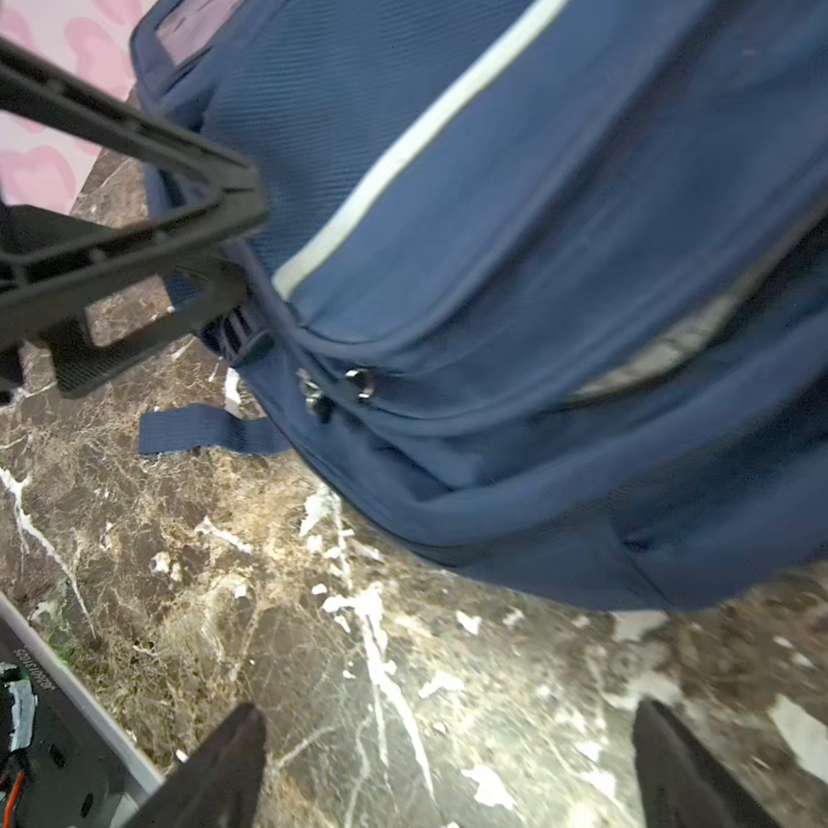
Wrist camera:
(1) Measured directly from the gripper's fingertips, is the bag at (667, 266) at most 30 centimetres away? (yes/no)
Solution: yes
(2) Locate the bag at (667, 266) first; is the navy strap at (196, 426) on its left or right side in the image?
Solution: left
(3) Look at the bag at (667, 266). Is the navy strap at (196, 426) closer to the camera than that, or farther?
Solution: farther
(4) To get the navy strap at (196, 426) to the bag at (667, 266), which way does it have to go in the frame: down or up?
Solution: up
